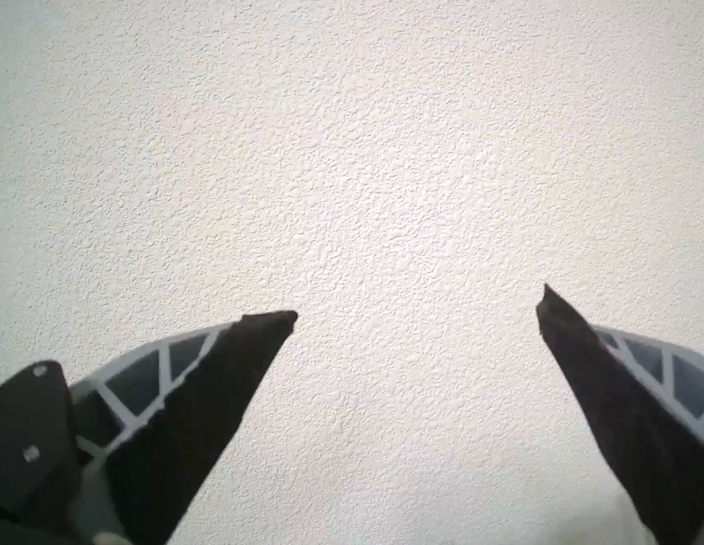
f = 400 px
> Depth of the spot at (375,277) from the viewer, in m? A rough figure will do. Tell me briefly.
0.29 m.
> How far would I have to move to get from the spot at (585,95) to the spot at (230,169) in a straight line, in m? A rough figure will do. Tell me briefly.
Estimated: 0.29 m.
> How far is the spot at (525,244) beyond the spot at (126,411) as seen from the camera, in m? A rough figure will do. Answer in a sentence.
It's 0.22 m farther away.
